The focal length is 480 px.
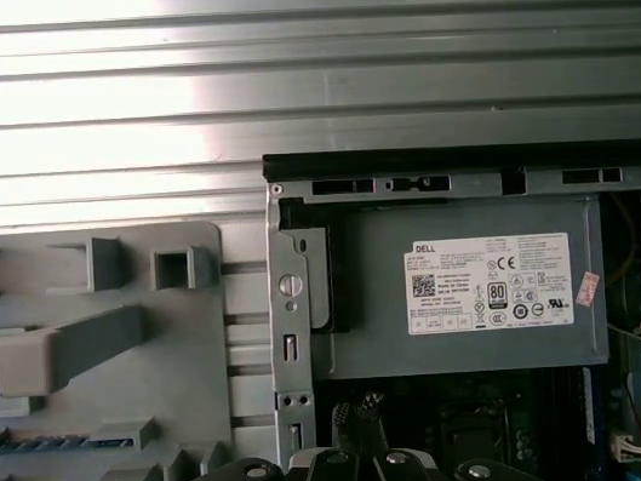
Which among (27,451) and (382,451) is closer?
(382,451)

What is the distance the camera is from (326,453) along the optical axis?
11.2 centimetres

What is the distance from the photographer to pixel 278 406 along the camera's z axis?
204mm

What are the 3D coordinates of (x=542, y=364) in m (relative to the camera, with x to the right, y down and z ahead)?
(0.102, 0.057, 0.219)

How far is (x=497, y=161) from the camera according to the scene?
0.685 ft

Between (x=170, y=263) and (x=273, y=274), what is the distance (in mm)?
168

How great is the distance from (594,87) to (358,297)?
0.986 feet

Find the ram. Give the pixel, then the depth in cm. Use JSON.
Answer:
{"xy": [51, 440], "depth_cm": 35.8}

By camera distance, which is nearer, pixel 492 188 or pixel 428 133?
pixel 492 188

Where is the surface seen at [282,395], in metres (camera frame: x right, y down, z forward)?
(-0.016, 0.066, 0.204)

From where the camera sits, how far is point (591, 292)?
22.0 cm

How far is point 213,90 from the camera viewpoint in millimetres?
379

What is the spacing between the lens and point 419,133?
0.379 m

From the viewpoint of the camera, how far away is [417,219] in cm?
22.0

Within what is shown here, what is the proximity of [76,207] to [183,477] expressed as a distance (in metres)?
0.220

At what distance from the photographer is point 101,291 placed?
0.368m

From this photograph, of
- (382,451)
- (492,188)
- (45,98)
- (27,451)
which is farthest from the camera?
(45,98)

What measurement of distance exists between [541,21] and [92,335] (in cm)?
40.4
